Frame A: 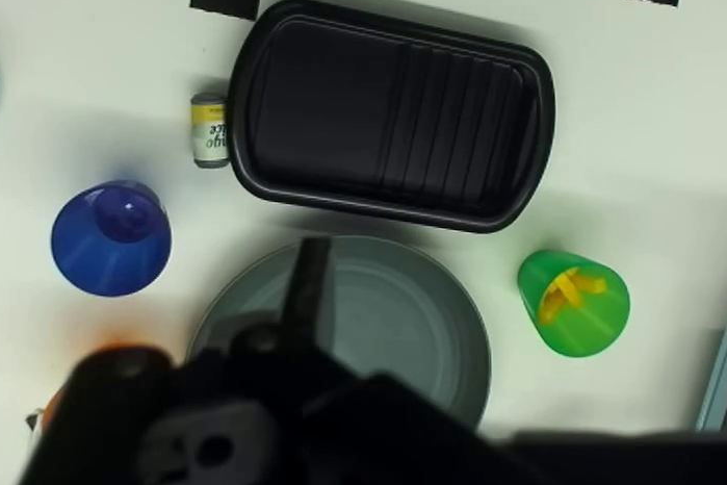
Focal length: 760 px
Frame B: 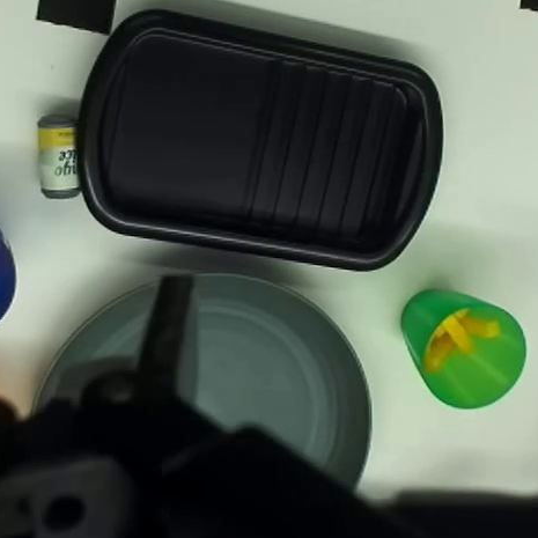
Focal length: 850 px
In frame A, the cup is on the right.
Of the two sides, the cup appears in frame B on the right.
